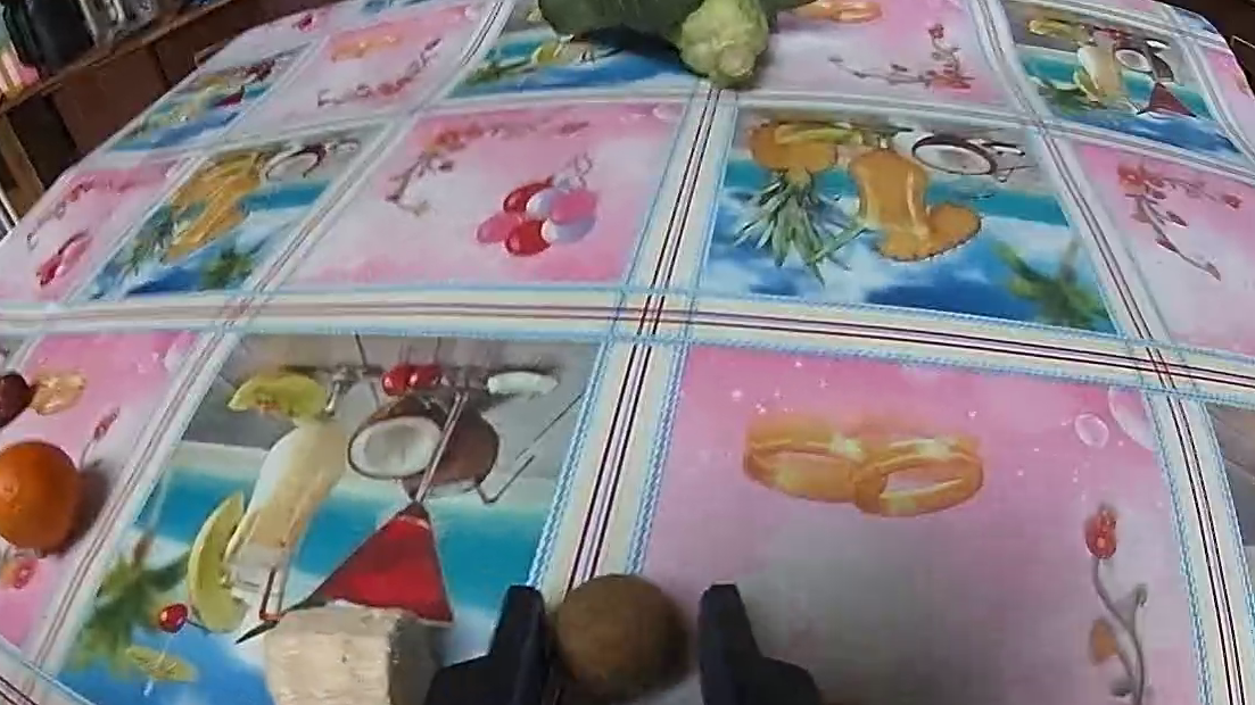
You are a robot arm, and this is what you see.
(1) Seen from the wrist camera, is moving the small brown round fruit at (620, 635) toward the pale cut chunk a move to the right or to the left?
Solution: left
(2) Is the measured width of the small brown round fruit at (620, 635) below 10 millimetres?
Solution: no
